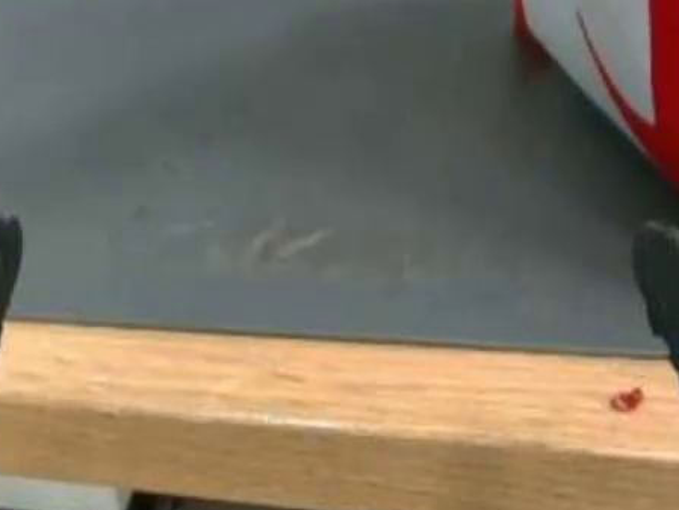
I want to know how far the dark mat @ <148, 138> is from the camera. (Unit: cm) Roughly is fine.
approximately 33 cm

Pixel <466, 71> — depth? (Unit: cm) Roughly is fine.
approximately 38 cm

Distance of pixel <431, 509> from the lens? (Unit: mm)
approximately 194 mm

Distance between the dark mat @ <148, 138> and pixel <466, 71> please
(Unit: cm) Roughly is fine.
approximately 16 cm

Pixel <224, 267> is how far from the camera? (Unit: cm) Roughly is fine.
approximately 25 cm

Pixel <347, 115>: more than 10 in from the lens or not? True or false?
true

